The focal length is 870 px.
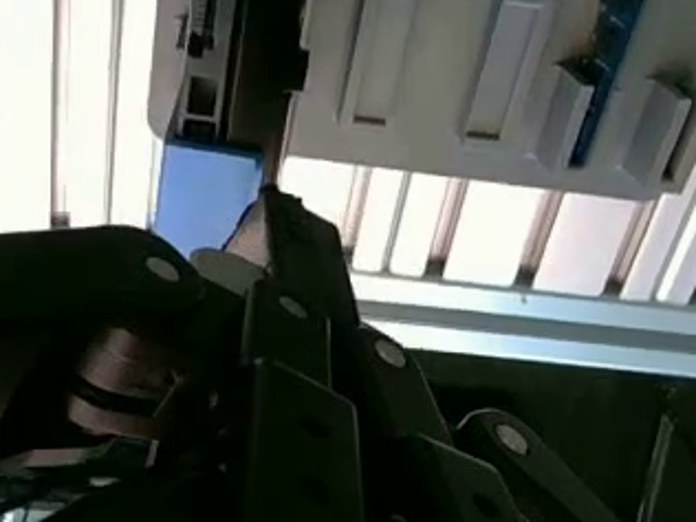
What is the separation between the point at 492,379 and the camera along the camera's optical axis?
4.654ft

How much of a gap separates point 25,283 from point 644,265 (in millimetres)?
335

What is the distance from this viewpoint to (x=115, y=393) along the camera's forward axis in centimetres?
10.5

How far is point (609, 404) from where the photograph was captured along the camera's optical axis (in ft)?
4.812

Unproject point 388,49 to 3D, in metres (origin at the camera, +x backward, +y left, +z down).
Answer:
(-0.317, -0.013, -0.074)

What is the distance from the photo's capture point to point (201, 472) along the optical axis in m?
0.088

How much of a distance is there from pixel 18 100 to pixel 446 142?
6.46 inches

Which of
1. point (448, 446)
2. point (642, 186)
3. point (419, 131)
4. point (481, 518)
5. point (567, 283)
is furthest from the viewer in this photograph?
point (567, 283)

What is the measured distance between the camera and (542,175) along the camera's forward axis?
1.165ft

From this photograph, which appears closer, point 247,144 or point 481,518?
point 481,518

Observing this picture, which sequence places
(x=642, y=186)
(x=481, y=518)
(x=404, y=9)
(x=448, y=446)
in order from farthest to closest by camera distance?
(x=642, y=186)
(x=404, y=9)
(x=448, y=446)
(x=481, y=518)

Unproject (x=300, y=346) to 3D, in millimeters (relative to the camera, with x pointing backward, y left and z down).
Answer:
(-112, 6, 11)

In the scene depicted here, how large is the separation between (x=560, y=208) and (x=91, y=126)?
19.2 cm

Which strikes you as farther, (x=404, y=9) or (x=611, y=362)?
(x=611, y=362)

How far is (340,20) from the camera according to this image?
0.316 metres

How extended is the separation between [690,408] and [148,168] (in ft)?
3.720

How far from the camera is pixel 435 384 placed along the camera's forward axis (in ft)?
4.623

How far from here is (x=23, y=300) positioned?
0.302 feet

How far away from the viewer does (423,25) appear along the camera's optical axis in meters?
0.320

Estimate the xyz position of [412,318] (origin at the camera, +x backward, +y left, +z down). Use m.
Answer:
(-0.393, -0.028, 0.026)

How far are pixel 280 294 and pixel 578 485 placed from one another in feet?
0.154

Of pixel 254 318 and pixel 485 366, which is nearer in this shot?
pixel 254 318

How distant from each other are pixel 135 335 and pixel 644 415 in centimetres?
148.6
